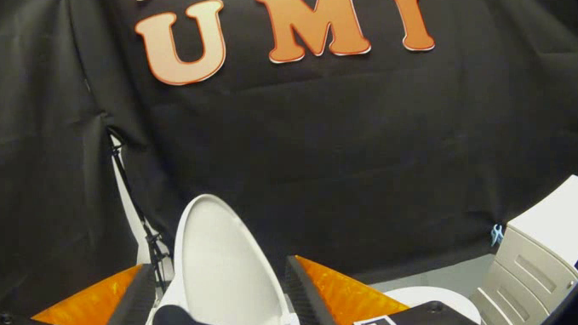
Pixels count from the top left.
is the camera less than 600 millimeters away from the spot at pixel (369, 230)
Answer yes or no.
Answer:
no
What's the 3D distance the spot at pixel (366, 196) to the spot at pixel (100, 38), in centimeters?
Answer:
138.4 centimeters
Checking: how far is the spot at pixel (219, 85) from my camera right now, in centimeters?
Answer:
100.7 centimeters
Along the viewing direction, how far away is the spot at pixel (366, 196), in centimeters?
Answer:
123.5 centimeters
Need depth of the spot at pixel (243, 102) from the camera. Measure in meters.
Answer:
1.039 meters
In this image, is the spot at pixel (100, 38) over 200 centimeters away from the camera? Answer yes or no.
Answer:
no
